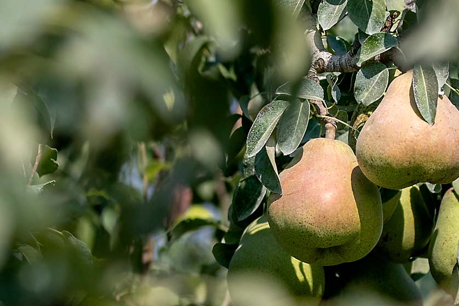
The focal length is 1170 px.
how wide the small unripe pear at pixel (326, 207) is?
0.079 metres
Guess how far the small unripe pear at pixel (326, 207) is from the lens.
0.813 metres
